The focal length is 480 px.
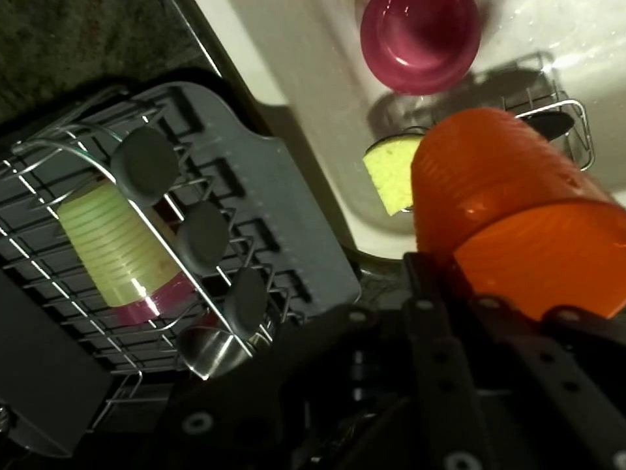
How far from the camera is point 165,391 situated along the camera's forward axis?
58.1 cm

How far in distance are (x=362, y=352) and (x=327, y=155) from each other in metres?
0.359

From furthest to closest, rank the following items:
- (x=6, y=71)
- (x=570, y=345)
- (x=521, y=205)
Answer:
(x=6, y=71) > (x=521, y=205) > (x=570, y=345)

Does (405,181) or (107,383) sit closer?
(405,181)

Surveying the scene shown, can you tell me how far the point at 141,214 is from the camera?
1.046 feet

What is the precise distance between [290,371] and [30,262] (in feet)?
1.718

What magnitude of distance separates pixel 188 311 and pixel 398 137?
0.960 feet

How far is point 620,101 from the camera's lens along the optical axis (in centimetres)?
46.2

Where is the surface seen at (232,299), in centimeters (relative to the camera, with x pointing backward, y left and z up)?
(-33.6, 5.6, -4.5)

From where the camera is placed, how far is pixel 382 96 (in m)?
0.548

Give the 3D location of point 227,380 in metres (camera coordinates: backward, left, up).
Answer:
(-0.097, 0.017, -0.029)

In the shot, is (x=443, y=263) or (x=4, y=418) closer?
(x=443, y=263)

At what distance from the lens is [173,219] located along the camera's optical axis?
0.382 m

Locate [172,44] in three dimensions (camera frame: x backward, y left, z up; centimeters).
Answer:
(-37.1, 10.6, 14.5)

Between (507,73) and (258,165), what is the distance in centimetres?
31.3

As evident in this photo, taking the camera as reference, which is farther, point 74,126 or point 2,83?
point 2,83

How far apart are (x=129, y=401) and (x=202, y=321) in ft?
0.736

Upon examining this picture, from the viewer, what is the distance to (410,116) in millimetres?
569

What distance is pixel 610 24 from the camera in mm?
462

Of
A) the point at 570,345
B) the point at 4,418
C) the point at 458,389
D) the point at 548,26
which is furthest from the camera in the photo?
the point at 4,418

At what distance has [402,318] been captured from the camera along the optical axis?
12.2cm

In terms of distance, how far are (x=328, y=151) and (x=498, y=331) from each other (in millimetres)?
368

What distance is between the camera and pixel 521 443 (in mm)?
81
